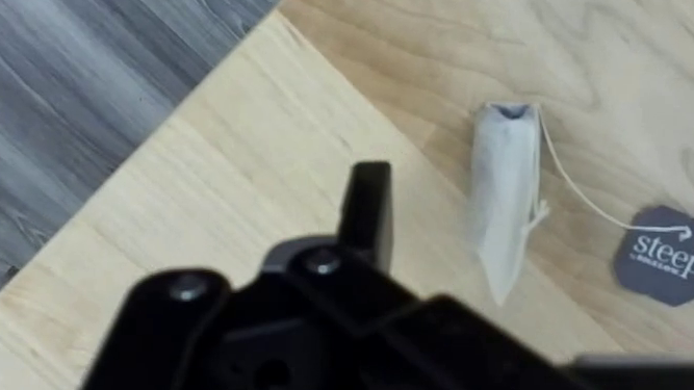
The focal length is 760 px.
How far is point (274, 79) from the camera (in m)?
0.22
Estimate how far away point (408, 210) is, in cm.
22.4
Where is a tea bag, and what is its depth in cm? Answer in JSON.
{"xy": [505, 195], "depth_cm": 19.4}
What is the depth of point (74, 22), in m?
1.11
